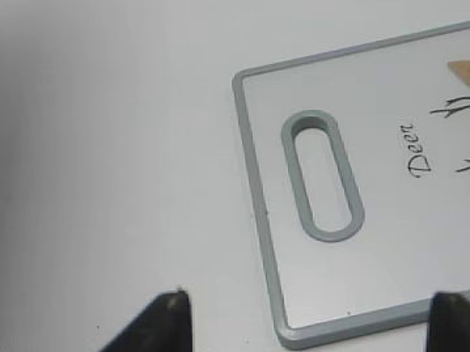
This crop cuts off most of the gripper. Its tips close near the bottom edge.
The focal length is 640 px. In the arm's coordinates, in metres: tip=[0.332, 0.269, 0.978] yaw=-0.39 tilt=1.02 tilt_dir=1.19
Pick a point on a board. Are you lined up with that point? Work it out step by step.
Board: at (397, 270)
Where the gripper would land if it went straight down: below the picture
Offset right in the picture ≈ 0.054 m
Offset up in the picture ≈ 0.132 m
Picture right, in the arm's axes = (cos(yaw), sin(yaw)) = (cos(-0.39), sin(-0.39)) = (0.925, -0.380)
Picture up, in the arm's axes = (-sin(yaw), cos(yaw)) = (0.380, 0.925)
Move = offset right × picture right + offset up × picture up = 0.054 × (0.925, -0.380) + 0.132 × (0.380, 0.925) = (0.100, 0.102) m
Goal = tip + move = (0.332, 0.269) + (0.100, 0.102) = (0.432, 0.371) m
Distance to move = √(0.100² + 0.102²) = 0.143 m
Lined up (within 0.02 m)? 0.143 ≥ 0.02, so no
